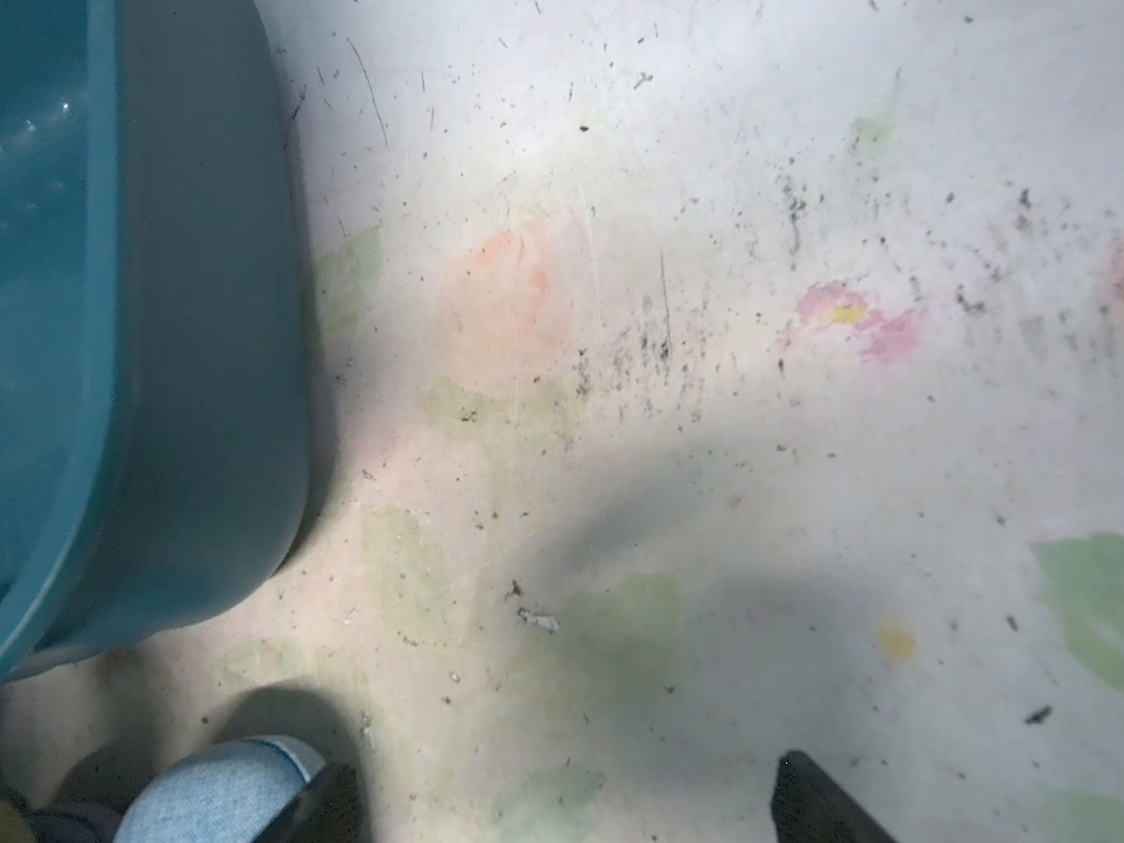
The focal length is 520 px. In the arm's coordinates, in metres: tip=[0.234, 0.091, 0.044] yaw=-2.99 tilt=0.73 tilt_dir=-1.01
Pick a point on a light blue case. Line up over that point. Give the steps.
Light blue case: at (196, 820)
Going straight down, the gripper lands at: (599, 727)
Error right in the picture ≈ -0.091 m
Error up in the picture ≈ -0.020 m
Picture right, in the arm's axes = (cos(yaw), sin(yaw)) = (cos(-2.99), sin(-2.99)) = (-0.989, -0.151)
Picture up, in the arm's axes = (-sin(yaw), cos(yaw)) = (0.151, -0.989)
Move = error right × picture right + error up × picture up = -0.091 × (-0.989, -0.151) + (-0.020) × (0.151, -0.989) = (0.087, 0.034) m
Goal = tip + move = (0.234, 0.091) + (0.087, 0.034) = (0.321, 0.125) m
Distance to move = √(0.087² + 0.034²) = 0.093 m
Lined up before moving (within 0.02 m)? 0.093 ≥ 0.02, so no
